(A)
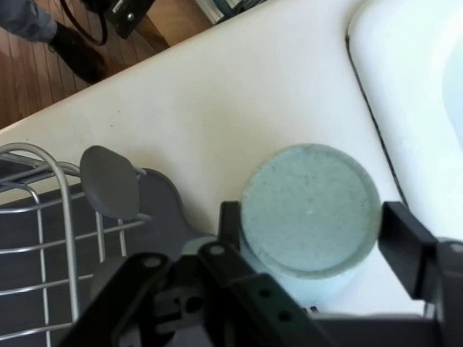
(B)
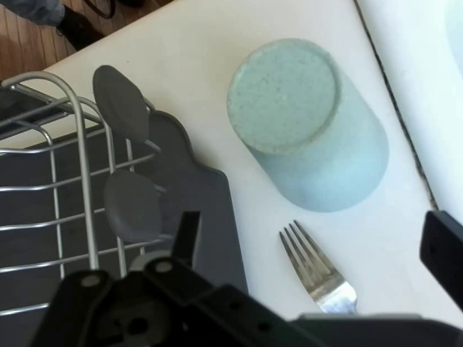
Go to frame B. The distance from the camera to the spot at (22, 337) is 33 centimetres.
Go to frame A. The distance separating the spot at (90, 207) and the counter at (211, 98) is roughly 13 centimetres.
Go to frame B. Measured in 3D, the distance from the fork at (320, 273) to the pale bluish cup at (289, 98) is 16 centimetres.
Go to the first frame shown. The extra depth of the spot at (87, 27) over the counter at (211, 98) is 116 centimetres.
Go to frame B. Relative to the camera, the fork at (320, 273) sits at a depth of 29 centimetres.
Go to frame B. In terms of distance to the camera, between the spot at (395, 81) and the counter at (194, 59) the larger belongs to the counter at (194, 59).
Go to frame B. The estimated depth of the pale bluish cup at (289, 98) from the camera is 17 centimetres.
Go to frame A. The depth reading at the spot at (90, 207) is 31 centimetres.
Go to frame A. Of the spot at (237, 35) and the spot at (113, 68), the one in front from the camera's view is the spot at (237, 35).
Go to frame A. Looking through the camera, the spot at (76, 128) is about 38 centimetres away.
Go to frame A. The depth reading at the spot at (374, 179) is 29 centimetres.
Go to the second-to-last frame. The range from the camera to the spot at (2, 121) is 163 centimetres.
